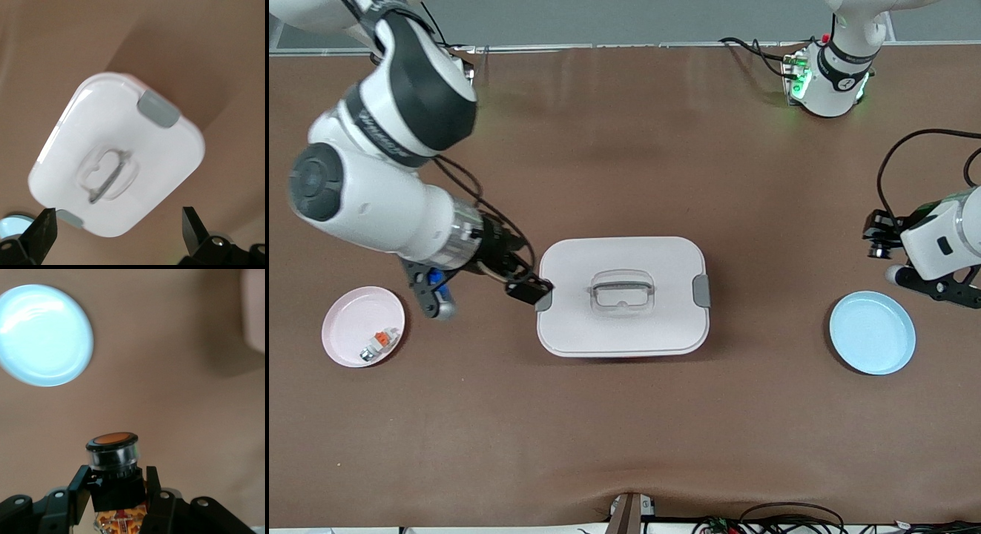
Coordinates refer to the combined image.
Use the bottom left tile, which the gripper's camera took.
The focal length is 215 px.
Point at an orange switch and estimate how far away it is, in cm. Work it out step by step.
Pixel: (114, 456)
Opposite edges: (90, 487), (143, 481)
Span in the image = √((143 − 90)² + (487 − 481)²) = 53 px
Physical span ≈ 3.3 cm
Depth = focal length × physical span / span in the image = 215 × 3.3 / 53 = 13.4 cm
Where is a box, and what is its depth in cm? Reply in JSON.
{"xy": [261, 318], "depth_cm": 36.0}
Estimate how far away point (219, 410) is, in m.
0.533
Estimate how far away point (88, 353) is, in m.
0.426
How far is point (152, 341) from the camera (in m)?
0.441
